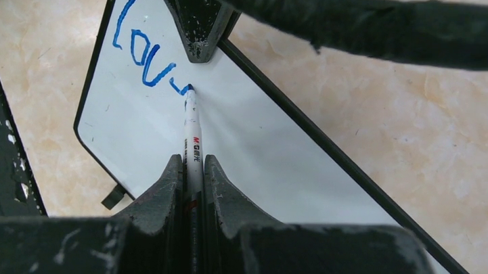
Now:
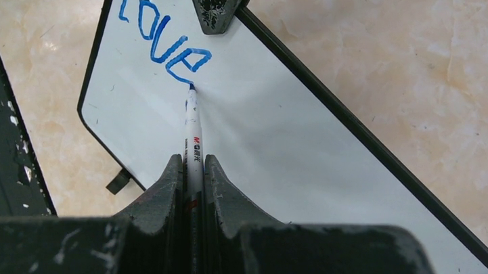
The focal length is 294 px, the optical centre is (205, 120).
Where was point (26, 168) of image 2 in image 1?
[23, 185]
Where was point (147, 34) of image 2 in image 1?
[139, 60]
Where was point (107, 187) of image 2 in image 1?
[103, 202]
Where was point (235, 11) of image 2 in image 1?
[217, 43]
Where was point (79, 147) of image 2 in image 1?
[75, 164]
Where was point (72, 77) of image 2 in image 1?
[68, 96]
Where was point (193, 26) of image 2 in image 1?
[180, 54]
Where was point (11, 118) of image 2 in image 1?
[9, 136]
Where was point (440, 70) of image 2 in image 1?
[418, 85]
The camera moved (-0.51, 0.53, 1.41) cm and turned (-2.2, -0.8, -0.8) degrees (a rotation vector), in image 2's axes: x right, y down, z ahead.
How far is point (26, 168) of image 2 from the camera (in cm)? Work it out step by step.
Same point in image 1: (23, 185)
Lens distortion: small
Corrected for the turn = (23, 185) rotated by (2.2, 0.8, 0.8) degrees = (29, 170)
Disparity in x = 29 − 26 = 3 px, too small to triangulate
Estimated depth ≈ 32.1 cm
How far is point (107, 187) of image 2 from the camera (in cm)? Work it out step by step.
Same point in image 1: (103, 202)
Lens distortion: small
Corrected for the turn = (103, 202) rotated by (2.2, 0.8, 0.8) degrees = (108, 188)
Disparity in x = 108 − 107 = 1 px, too small to triangulate
Estimated depth ≈ 29.2 cm
